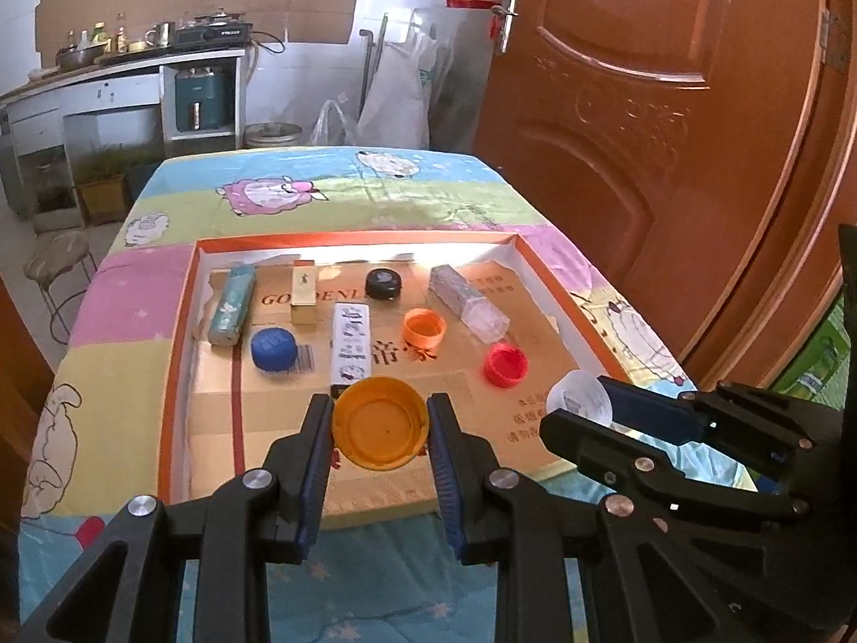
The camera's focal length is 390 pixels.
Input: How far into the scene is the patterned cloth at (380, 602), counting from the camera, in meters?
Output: 0.148 m
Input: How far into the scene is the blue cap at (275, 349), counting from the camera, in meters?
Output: 0.236 m
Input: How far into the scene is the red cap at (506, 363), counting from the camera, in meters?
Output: 0.264 m
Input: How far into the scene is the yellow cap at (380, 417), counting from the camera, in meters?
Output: 0.119 m
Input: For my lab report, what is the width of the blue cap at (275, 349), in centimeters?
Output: 3.0 cm
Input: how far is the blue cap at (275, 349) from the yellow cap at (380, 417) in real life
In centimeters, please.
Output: 13.5 cm
